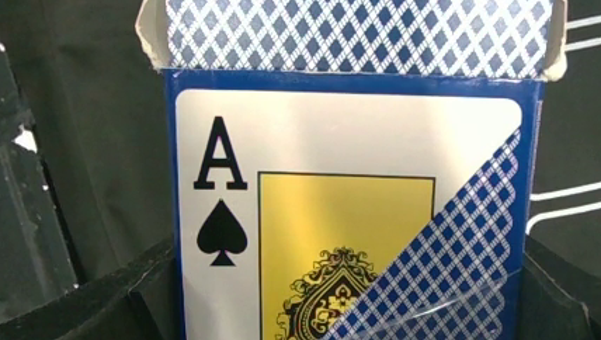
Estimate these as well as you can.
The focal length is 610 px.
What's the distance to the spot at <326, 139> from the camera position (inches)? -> Roughly 4.2 inches
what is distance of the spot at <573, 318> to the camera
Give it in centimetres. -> Roughly 8.8 centimetres
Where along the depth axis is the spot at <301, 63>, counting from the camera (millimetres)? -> Roughly 104 millimetres
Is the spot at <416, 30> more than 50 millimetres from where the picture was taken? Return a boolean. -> True
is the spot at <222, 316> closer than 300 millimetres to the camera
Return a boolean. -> True
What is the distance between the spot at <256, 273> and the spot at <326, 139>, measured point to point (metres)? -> Roughly 0.028 metres
